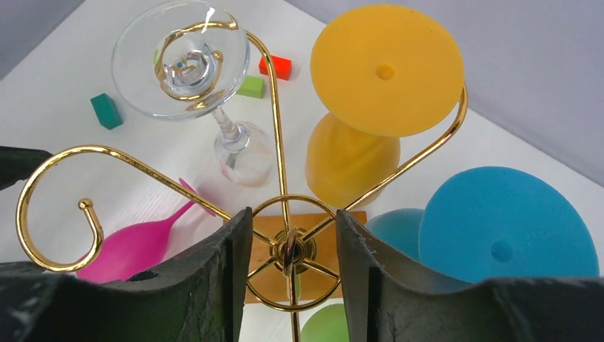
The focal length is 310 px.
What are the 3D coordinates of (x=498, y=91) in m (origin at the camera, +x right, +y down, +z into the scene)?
(0.313, -0.130, 0.487)

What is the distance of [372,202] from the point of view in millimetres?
482

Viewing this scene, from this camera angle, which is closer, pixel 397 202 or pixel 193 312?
pixel 193 312

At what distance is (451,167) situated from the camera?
1.643 ft

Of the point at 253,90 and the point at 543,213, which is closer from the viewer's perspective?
the point at 543,213

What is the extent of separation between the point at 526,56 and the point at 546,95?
2.99 inches

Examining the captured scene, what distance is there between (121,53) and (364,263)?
149mm

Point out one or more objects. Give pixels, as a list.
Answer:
- blue glass (506,220)
- yellow glass (384,68)
- clear glass (181,58)

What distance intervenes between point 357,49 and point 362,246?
103mm

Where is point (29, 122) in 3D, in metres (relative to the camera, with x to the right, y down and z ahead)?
(-0.452, -0.083, 0.504)

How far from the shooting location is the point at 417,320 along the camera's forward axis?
51mm

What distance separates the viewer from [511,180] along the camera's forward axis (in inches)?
5.40

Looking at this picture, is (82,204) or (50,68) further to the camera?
(50,68)

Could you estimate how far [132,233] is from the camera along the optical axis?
1.328 ft

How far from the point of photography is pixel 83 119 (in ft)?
1.664

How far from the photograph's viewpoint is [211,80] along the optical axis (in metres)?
0.150

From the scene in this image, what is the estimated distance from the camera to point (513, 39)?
406 millimetres

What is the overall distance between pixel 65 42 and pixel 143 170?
0.569 metres
